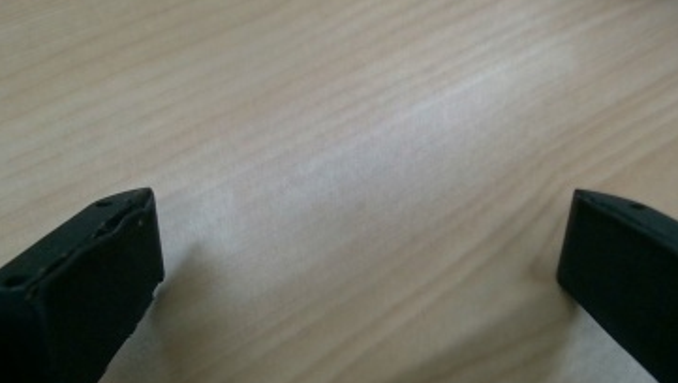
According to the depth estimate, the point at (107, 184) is 106 mm from the camera.
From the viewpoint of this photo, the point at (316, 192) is 106 mm away.
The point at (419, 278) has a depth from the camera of 98 mm.
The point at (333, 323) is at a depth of 94 mm.
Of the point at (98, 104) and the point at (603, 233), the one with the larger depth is the point at (98, 104).
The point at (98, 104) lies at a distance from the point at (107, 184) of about 28 mm.
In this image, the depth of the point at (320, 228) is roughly 103 mm.
